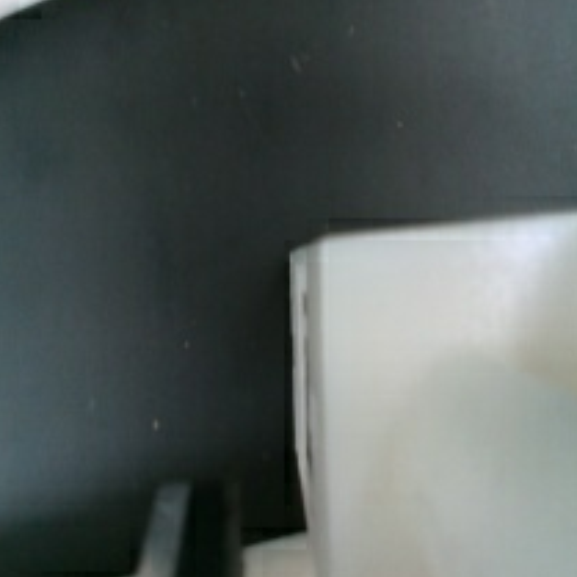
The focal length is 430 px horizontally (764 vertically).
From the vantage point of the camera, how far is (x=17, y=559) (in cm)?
11.6

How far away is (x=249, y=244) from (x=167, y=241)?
0.072 ft

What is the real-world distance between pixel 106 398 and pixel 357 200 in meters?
0.073

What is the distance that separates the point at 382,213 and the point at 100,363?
7.8 cm

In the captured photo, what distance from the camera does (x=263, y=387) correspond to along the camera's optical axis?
0.117 metres

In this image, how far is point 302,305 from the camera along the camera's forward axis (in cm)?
11.7

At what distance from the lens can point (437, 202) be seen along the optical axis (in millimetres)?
117

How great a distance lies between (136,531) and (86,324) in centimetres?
3.4

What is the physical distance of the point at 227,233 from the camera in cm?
11.6

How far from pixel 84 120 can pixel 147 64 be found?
18 mm

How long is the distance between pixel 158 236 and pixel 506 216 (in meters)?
0.093

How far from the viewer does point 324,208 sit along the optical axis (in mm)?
117

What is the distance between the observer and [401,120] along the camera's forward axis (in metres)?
0.117

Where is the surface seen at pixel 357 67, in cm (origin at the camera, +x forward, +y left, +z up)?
(11.6, -1.8, 3.3)

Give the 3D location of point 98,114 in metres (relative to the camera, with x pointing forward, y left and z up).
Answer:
(0.114, 0.050, 0.026)

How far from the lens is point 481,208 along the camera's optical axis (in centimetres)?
11.7

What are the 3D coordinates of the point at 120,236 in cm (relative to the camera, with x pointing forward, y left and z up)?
(11.5, 4.4, 0.8)

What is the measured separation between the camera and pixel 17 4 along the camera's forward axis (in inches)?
4.27
